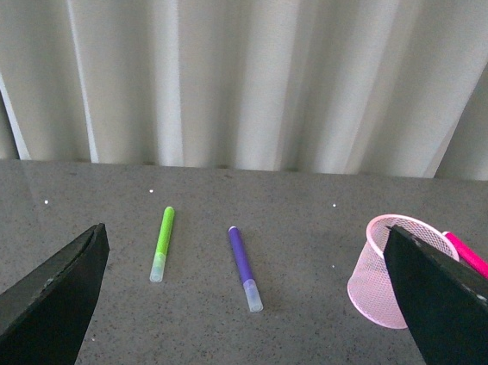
Prompt: How far sideways must you move the gripper to be aligned with the green marker (cm)? A rough figure will do.
Response: Left by 8 centimetres

Prompt: The purple pen: lateral and vertical shift needed to align the TCP (cm)? A rough figure will do.
Response: Right by 4 centimetres and down by 26 centimetres

Prompt: How far ahead of your fingertips is the green marker, counting only the way the gripper faces (cm)? A rough figure will do.
Response: Approx. 24 centimetres

Prompt: How far must the end effector move forward until its tips are level with the purple pen (cm)? A rough figure will do.
Response: Approx. 20 centimetres

